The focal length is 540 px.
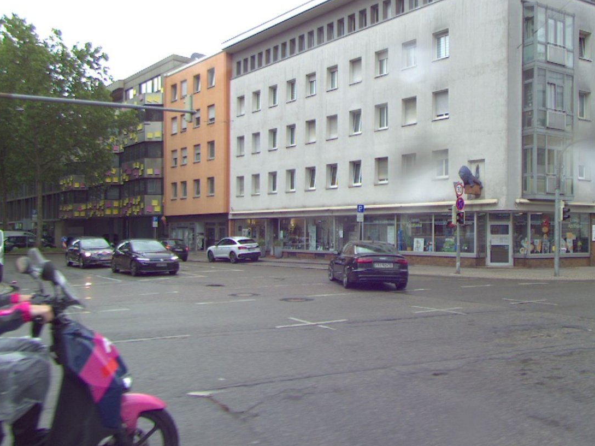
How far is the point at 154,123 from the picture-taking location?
5117 centimetres

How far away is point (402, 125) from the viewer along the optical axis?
95.1ft

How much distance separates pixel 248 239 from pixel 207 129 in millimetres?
12591

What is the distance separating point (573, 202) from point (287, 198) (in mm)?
17692

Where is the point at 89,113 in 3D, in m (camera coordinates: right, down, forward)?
(-17.54, -8.87, 46.48)

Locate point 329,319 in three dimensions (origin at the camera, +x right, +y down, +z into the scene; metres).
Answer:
(0.57, 1.61, 9.37)

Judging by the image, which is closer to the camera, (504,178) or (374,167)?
(504,178)

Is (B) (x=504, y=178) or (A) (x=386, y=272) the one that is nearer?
(A) (x=386, y=272)

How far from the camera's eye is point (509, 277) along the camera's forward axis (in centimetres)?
1819

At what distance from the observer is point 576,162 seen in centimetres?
2784

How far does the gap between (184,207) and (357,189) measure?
2021cm

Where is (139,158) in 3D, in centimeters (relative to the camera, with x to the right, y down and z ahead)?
(-1487, -581, 5150)

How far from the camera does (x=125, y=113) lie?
1848 inches

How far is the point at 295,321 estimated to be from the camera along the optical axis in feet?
30.2

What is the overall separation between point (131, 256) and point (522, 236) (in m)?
18.3

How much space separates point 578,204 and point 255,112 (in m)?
22.4

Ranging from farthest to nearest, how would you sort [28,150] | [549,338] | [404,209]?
[28,150] > [404,209] > [549,338]

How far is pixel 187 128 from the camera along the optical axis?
46.5 metres

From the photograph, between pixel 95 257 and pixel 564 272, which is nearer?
pixel 564 272

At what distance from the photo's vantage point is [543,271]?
874 inches

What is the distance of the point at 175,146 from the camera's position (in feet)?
158

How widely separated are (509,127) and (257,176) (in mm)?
19275

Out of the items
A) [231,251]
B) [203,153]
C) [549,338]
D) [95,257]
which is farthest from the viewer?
[203,153]
